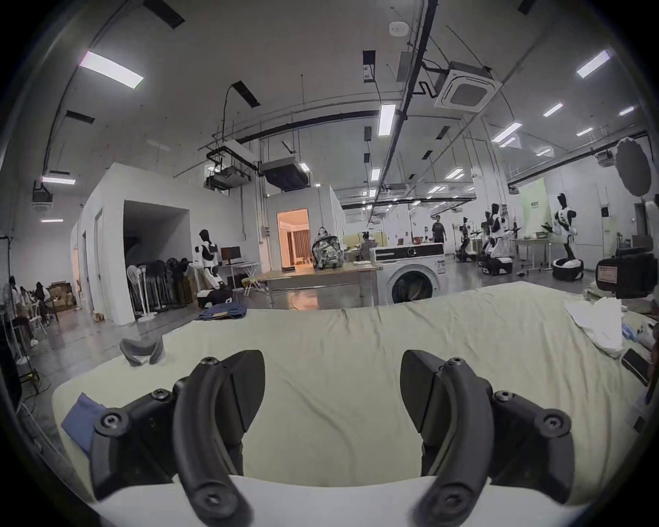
how far apart the spot at pixel 334,406 and the spot at pixel 233,305
A: 11ft B: 3ft C: 6ft
Answer:
B: 3ft
With the spot at pixel 233,305 as zero, what's the depth of the spot at pixel 426,219?
A: 6ft B: 11ft C: 20ft D: 4ft
Answer:
C: 20ft
which is nearer, the spot at pixel 449,119 or the spot at pixel 181,205
A: the spot at pixel 181,205 B: the spot at pixel 449,119
Answer:
A: the spot at pixel 181,205
Measure how much further back the spot at pixel 354,236 is relative to the spot at pixel 334,406.
A: 24ft B: 53ft C: 113ft D: 244ft
Answer:
A: 24ft
What distance separates the spot at pixel 354,236 from the spot at pixel 449,119?
A: 20ft B: 35ft
Answer:
A: 20ft
So how far away from us is the spot at pixel 261,185 in this picture?
A: 32ft B: 80ft C: 21ft D: 51ft
Answer:
C: 21ft
In three-dimensional space, how far apart are the spot at pixel 426,219 and the spot at pixel 181,205?
A: 67ft B: 42ft C: 27ft D: 17ft
Answer:
C: 27ft
